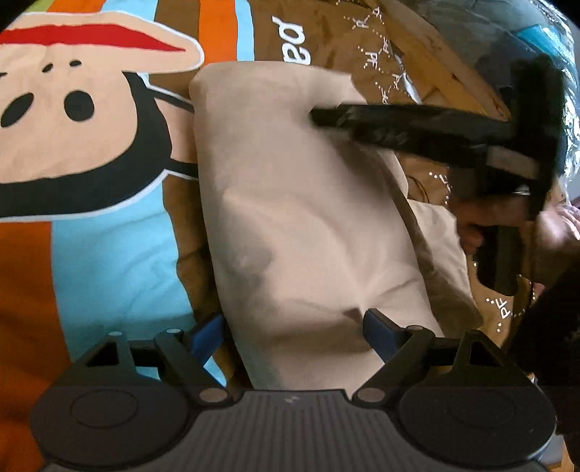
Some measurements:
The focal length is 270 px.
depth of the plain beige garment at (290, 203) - 16 cm
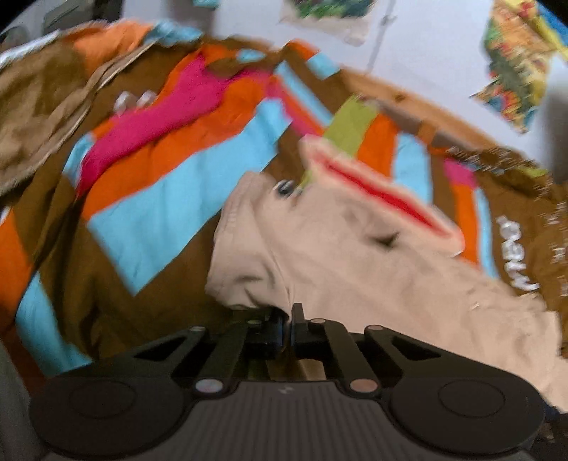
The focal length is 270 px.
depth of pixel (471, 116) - 57 cm
